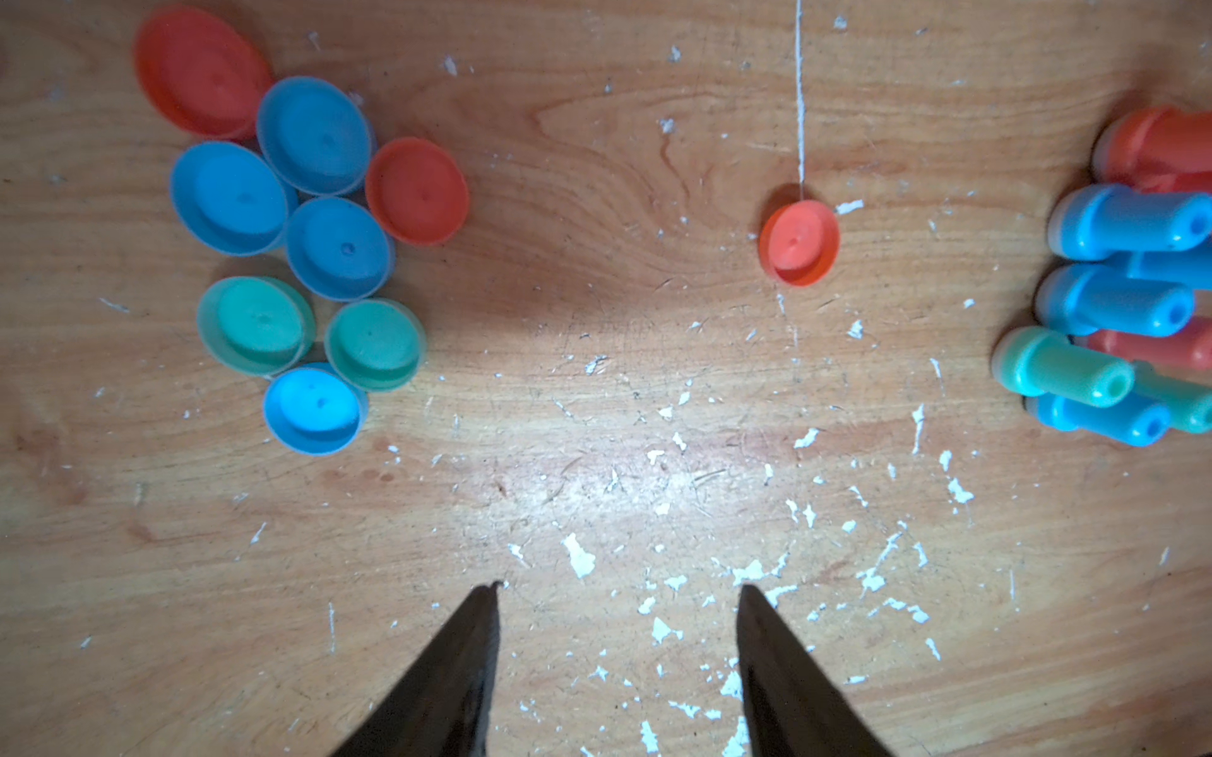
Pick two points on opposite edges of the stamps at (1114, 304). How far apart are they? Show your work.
True size ≈ 2.2 cm
Edges: (1114, 331), (1115, 269)
Size in pixels = sqrt((1115 - 1114)^2 + (331 - 269)^2) = 62 px
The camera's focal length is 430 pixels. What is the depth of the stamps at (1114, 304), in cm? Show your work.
Distance = focal length * true size / size in pixels = 430 * 2.2 / 62 = 15.3 cm
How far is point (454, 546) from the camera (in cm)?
15.7
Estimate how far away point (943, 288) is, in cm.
16.7
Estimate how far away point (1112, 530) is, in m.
0.225
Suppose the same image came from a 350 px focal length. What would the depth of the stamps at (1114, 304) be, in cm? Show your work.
Distance = focal length * true size / size in pixels = 350 * 2.2 / 62 = 12.4 cm
